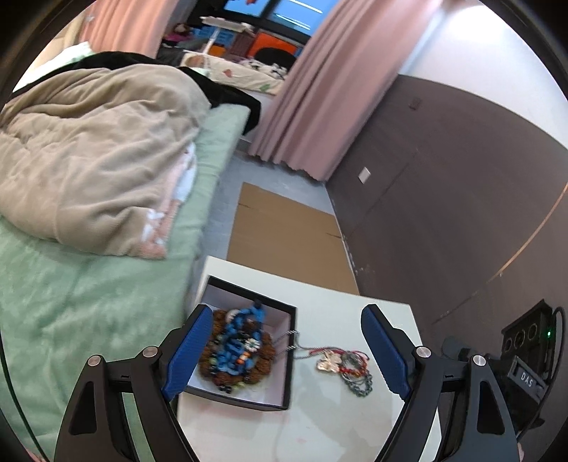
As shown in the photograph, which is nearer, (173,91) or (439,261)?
(173,91)

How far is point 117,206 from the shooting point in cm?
21.8

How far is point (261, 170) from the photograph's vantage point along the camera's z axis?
151.8 centimetres

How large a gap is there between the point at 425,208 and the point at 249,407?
0.984 m

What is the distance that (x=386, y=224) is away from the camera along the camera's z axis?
1.038 m

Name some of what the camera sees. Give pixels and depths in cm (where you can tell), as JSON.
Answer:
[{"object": "bed", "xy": [82, 302]}, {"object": "blue bead string", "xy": [239, 339]}, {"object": "brown bead bracelet", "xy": [264, 357]}, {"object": "counter", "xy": [355, 305], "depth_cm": 37.0}, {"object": "silver chain", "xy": [299, 347]}]

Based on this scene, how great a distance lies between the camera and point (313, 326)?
30.3 centimetres

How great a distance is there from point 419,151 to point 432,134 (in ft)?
0.406

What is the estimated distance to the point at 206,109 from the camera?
53.3 centimetres

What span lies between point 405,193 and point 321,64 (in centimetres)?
98.5

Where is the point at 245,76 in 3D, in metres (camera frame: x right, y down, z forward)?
(-0.280, -1.193, 1.171)

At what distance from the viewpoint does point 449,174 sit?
0.714m

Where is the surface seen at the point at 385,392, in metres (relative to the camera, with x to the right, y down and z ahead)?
(0.159, 0.231, 0.265)

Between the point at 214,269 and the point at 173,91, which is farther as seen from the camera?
the point at 173,91

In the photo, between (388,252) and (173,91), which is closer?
(173,91)

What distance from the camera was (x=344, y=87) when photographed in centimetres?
116.1

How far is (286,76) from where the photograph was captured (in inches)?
47.05

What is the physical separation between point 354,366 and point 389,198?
3.293 ft
